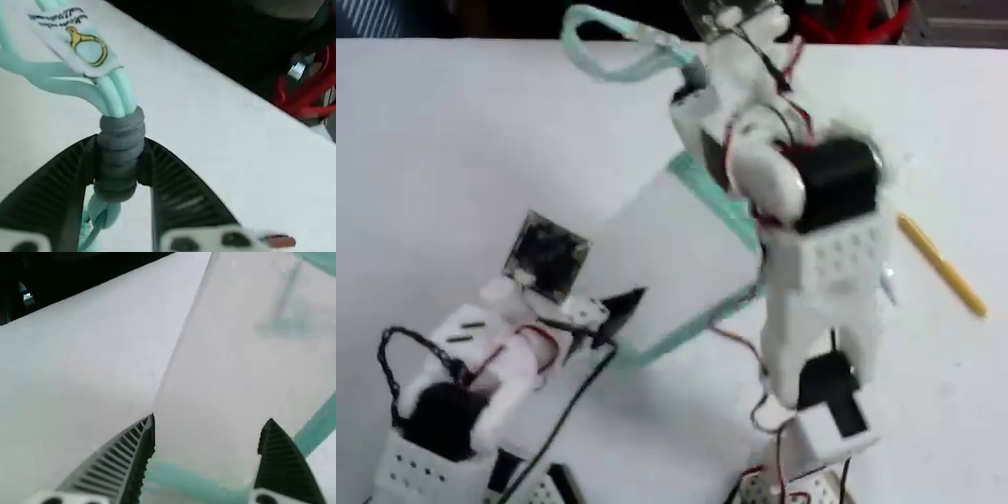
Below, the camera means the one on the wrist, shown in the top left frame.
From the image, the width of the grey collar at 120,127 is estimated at 1.7 cm.
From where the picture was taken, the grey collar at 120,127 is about 12.1 cm away.
